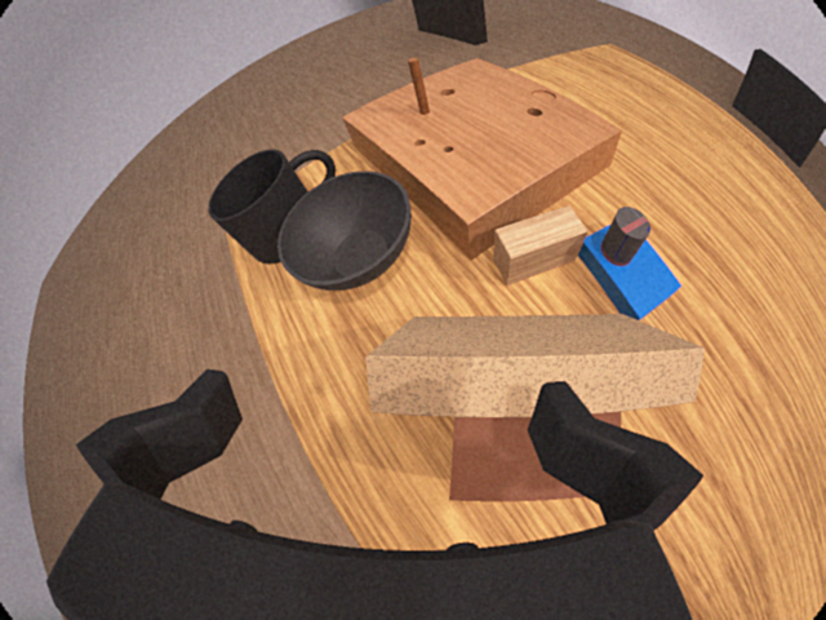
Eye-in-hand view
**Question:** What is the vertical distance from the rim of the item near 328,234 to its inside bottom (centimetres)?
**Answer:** 4.6

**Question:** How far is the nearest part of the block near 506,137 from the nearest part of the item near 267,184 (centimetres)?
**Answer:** 3.9

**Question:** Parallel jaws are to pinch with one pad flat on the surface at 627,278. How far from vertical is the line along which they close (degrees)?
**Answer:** 0

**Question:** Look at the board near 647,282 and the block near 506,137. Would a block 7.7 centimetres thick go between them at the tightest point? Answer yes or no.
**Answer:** no

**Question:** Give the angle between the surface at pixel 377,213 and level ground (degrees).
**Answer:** 50

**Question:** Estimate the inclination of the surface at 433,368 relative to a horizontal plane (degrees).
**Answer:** 31

